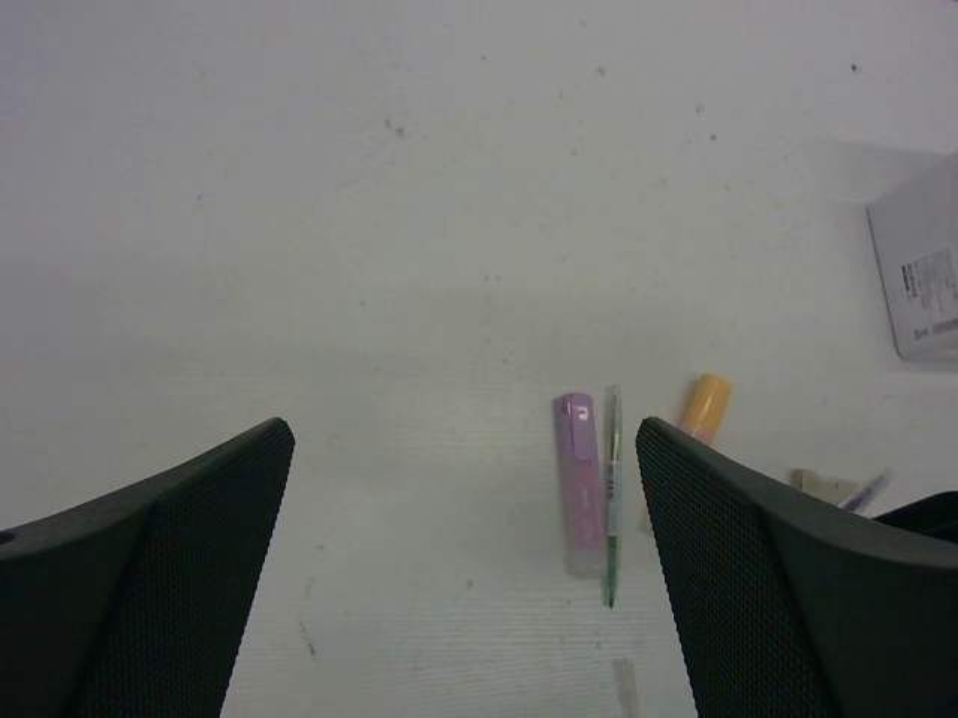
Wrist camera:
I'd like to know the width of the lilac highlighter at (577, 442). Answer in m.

0.025 meters

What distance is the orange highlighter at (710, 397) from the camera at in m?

0.404 meters

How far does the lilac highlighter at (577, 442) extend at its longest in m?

0.117 meters

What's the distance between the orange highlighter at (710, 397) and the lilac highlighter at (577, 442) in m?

0.105 meters

